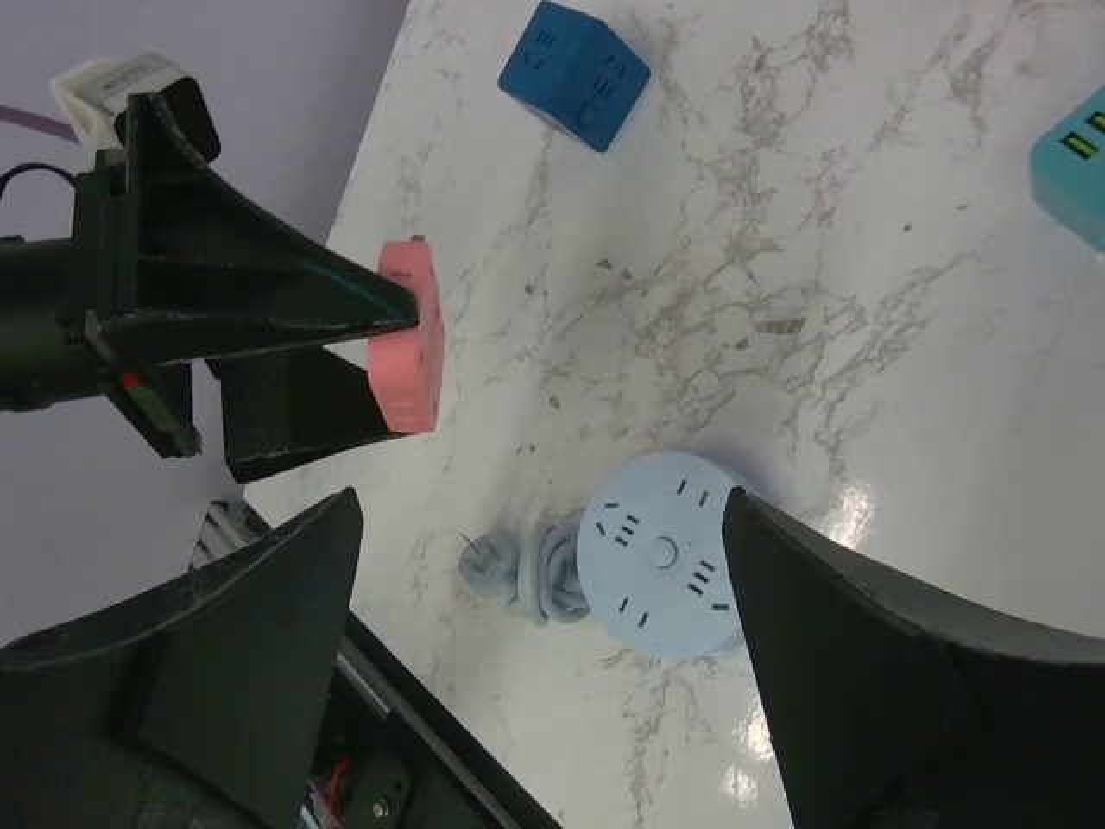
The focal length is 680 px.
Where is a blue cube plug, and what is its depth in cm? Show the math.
Pixel: (570, 69)
Opposite edges: (522, 39), (633, 106)
Span in the image = √((633 - 522)² + (106 - 39)²) = 130 px
Physical span ≈ 8.0 cm
Distance from the camera = focal length · physical span / span in the image = 680 · 8.0 / 130 = 41.8 cm
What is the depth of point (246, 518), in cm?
67.6
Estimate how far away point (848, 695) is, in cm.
8.8
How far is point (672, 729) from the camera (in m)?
0.343
